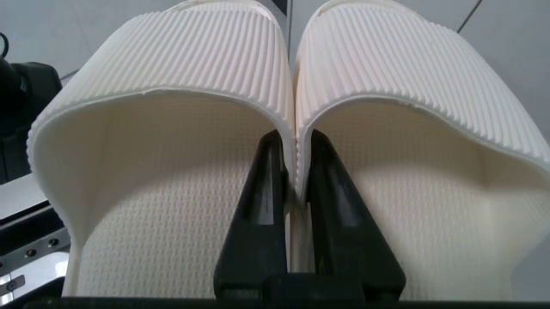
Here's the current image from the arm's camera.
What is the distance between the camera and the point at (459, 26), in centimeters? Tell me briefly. The range from the camera to the point at (459, 26) is 26.7 centimetres.
